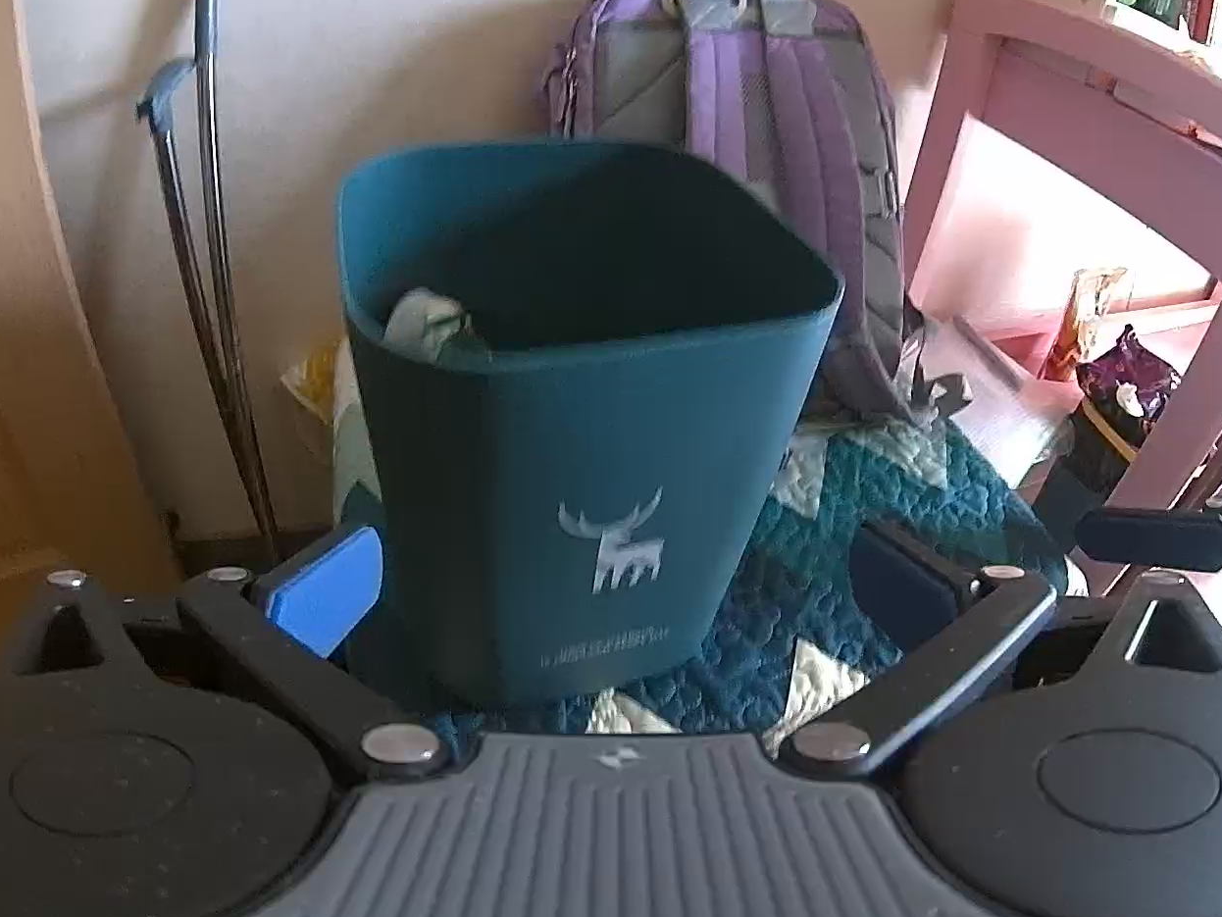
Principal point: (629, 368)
(1) how far is the purple wrapper from the camera along each axis (x right, y down, z forward)? give three numbers in millimetres.
Solution: (776, 39, 926)
(2) In the camera's frame, with x right, y down, z forward, what is the (x, y, z) position of the orange packet in millimetres?
Solution: (749, -61, 986)
